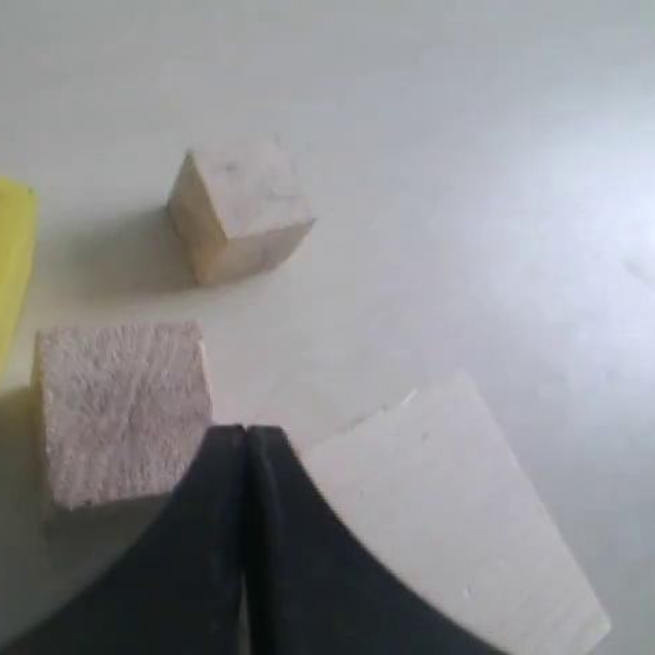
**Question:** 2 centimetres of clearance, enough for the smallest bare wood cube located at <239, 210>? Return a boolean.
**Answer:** false

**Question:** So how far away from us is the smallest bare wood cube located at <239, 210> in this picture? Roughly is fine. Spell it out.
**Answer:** twenty-four centimetres

